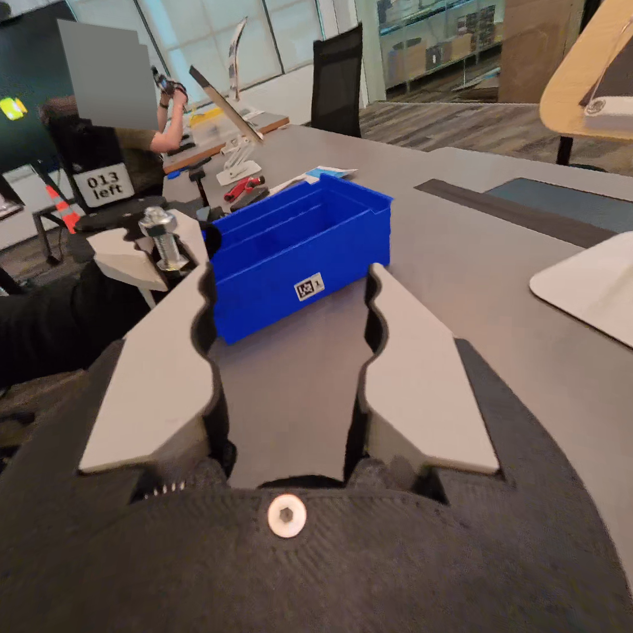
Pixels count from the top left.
In terms of distance to the camera, which is greater: the spot at pixel (226,134) or the blue bin at pixel (302,244)?
spot at pixel (226,134)
how far past the spot at pixel (577,265) is the spot at pixel (498,102), depth-wise
Give it in cm. Just the number.
273.5
how far away is the spot at pixel (149,285) from the camera in this shot
Give it in cm. Just the number.
17.2
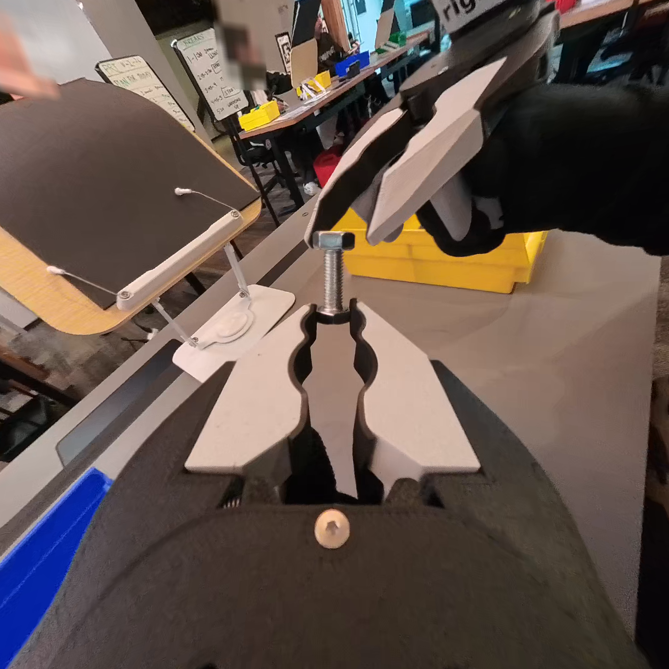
In terms of distance to the camera, which is greater: the yellow bin at pixel (434,268) or the bolt at pixel (333,280)?
yellow bin
how far past the nut at pixel (333,318) is the spot at pixel (632,281), depth-wise
Give it in cm. Just the number.
20.7
how far away is the spot at pixel (309,316) from the camera in this shot
Give it in cm. Just the number.
11.9
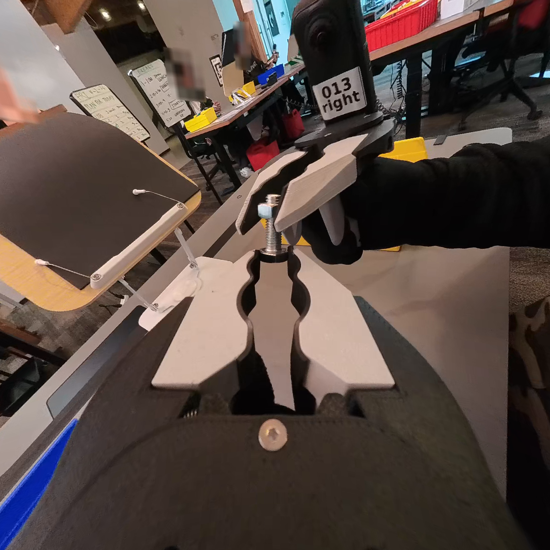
In terms of distance to the camera, which is greater: the counter at pixel (416,297) or the nut at pixel (265,212)?
counter
how far away is the spot at pixel (244,0) from the camera in this shot
Give it in cm. Just the number.
326.6
